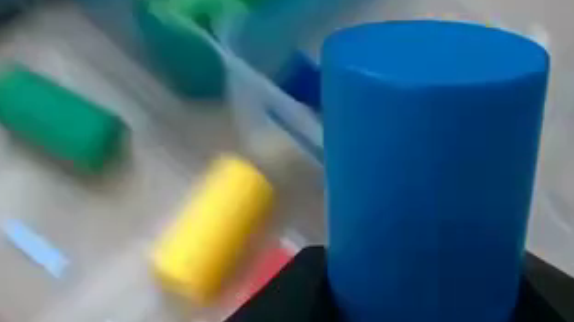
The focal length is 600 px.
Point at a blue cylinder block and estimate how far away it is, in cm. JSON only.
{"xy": [435, 207], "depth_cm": 7.4}
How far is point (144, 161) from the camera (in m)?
0.305
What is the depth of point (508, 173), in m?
0.075
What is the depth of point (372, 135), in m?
0.073
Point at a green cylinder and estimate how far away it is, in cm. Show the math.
Position in the image: (54, 118)
Edges: (37, 153), (70, 90)
Size in the image = sqrt((70 - 37)^2 + (153 - 90)^2) = 71 px
Actual size: about 3.4 cm
Distance = focal length * actual size / size in the image = 600 * 3.4 / 71 = 28.7 cm
